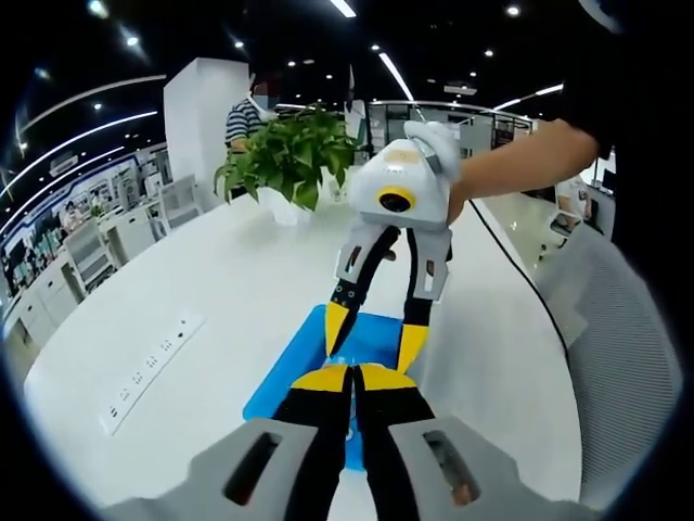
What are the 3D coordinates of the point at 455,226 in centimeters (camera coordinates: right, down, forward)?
(29.3, -9.9, 59.5)

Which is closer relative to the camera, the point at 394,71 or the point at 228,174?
the point at 228,174

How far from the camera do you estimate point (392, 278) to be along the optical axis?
0.405m

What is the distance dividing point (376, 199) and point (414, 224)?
4.2 cm

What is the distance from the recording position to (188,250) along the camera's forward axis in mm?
572

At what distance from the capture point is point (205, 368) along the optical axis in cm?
24.2

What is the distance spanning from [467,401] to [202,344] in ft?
1.202

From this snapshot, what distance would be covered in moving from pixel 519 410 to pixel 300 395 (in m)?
0.256

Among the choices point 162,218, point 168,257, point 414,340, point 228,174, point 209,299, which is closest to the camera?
point 414,340

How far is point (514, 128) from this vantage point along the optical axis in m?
4.124

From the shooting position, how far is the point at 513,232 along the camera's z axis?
233.6 cm

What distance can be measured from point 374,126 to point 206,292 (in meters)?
6.483

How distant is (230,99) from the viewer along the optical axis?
2.323m

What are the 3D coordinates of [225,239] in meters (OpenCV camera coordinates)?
(-0.380, -0.066, 0.611)

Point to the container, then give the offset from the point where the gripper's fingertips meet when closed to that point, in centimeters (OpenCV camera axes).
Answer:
(287, 376), offset (-7.1, 6.3, 9.9)

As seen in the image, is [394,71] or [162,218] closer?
[162,218]

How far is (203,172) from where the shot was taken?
2.346m

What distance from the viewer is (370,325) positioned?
26.1 centimetres
